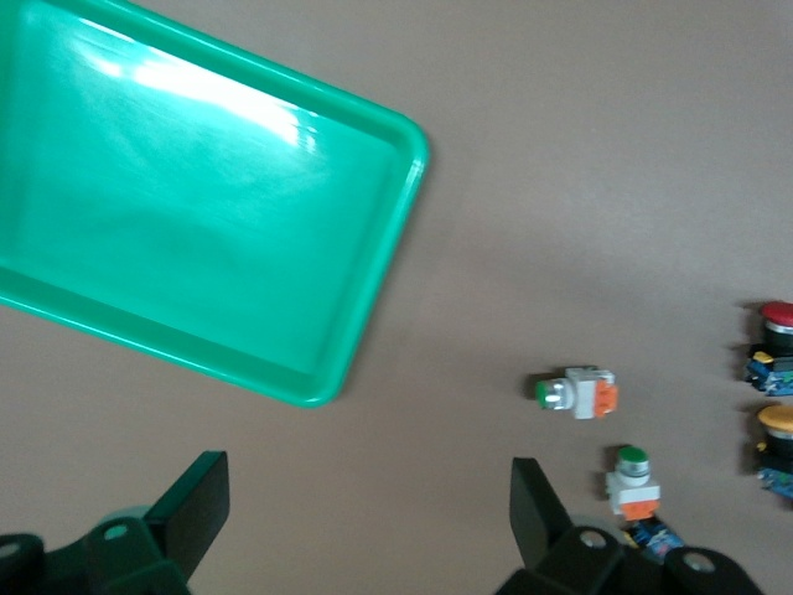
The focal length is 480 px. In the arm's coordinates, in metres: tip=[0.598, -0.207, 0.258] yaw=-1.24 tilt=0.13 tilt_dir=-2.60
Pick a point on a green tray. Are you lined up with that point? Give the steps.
Green tray: pixel (372, 249)
Going straight down, the gripper lands at: (379, 309)
Gap right in the image ~ -0.005 m
Gap up in the image ~ 0.054 m
Image right, in the arm's axes = (cos(yaw), sin(yaw)) = (cos(-1.24), sin(-1.24)) = (0.325, -0.946)
Image up, in the arm's axes = (-sin(yaw), cos(yaw)) = (0.946, 0.325)
Move = gap right * image right + gap up * image up = -0.005 * (0.325, -0.946) + 0.054 * (0.946, 0.325) = (0.049, 0.022) m
New position = tip + move = (0.598, -0.207) + (0.049, 0.022) = (0.647, -0.185) m
Distance to move = sqrt(0.049**2 + 0.022**2) = 0.054 m
Lined up (within 0.02 m)? 0.054 >= 0.02, so no
